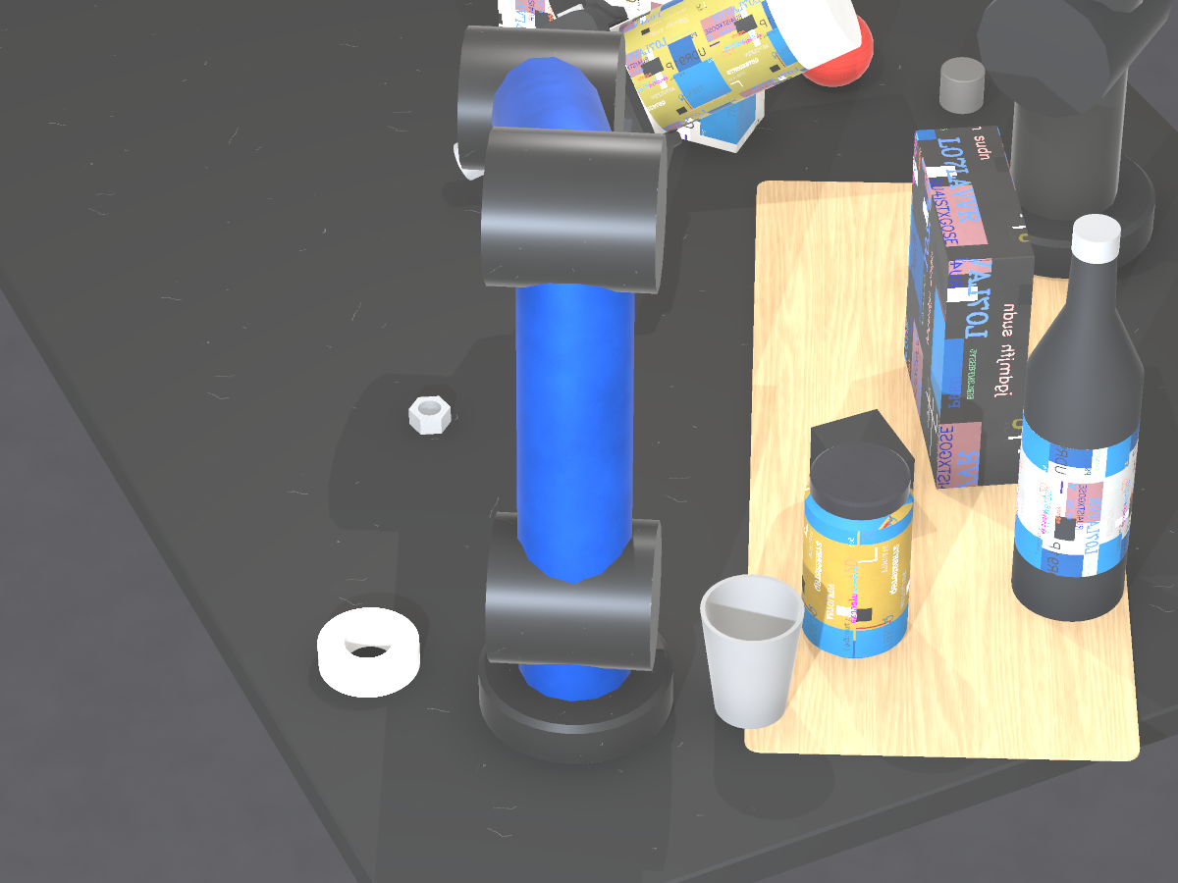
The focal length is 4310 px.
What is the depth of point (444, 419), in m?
3.04
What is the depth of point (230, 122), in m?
3.34
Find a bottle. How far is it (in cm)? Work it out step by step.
Location: (1079, 442)
Edges: (1023, 413), (1139, 422)
Size in pixels = √((1139 − 1023)² + (422 − 413)²) = 116 px
Real size ≈ 7.5 cm
Depth = focal length × real size / size in pixels = 4310 × 7.5 / 116 = 278.7 cm
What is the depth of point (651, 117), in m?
3.16
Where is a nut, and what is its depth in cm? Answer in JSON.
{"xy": [429, 415], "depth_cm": 304.2}
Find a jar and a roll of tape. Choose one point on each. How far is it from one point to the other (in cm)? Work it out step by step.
Jar: at (857, 549), depth ≈ 279.1 cm
Roll of tape: at (373, 669), depth ≈ 283.2 cm
Gap in the image plane ≈ 32.5 cm
Depth gap = 283.2 − 279.1 = 4.1 cm
Total distance = √(gap in the image plane² + depth gap²) = √(32.5² + 4.1²) = 32.8 cm
